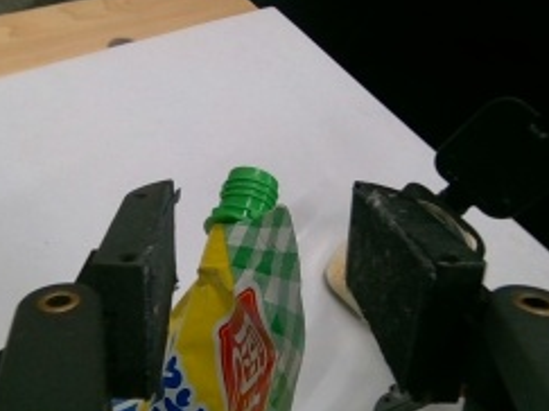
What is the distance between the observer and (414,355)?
8.2cm

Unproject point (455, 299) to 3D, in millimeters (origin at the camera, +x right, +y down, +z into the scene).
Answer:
(27, 14, 79)

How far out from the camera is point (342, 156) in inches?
19.89

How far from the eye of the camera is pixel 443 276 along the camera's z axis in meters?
0.08

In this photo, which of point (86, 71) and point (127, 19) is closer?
point (86, 71)

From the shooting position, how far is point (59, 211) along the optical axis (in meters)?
0.30

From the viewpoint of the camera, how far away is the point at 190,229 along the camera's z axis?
0.35 metres

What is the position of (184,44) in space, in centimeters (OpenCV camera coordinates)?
(-9.2, -16.3, 48.7)

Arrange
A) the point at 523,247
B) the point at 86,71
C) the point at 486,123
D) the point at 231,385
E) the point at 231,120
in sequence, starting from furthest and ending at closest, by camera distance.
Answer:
1. the point at 523,247
2. the point at 231,120
3. the point at 86,71
4. the point at 486,123
5. the point at 231,385

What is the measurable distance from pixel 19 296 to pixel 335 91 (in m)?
0.42

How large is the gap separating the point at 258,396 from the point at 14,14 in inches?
17.27

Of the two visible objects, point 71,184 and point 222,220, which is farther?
point 71,184

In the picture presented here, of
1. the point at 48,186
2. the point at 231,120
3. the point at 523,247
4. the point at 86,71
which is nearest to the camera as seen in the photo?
the point at 48,186

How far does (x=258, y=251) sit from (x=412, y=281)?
0.153 feet

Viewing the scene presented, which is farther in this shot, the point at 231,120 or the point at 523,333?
the point at 231,120

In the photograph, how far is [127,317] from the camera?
74 millimetres

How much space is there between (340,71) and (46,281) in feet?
1.49

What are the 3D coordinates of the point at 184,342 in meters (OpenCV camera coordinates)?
(-0.024, 0.036, 0.125)

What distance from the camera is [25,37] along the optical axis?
411 millimetres

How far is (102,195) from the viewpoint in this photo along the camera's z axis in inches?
12.95

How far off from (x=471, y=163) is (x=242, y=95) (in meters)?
0.22

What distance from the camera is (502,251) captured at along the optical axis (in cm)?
54.7

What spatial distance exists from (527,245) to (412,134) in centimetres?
17.6
